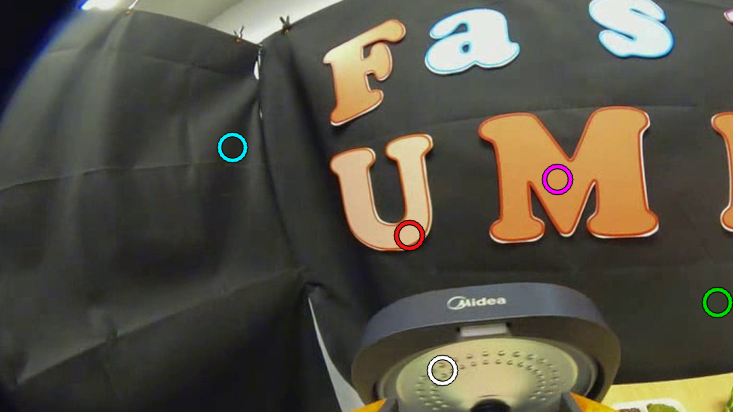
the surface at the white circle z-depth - 0.234 m.
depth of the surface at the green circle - 0.351 m.
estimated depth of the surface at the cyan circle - 0.928 m.
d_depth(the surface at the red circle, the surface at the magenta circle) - 0.231 m.
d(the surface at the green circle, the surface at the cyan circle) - 1.266 m.
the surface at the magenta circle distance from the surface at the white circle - 0.495 m.
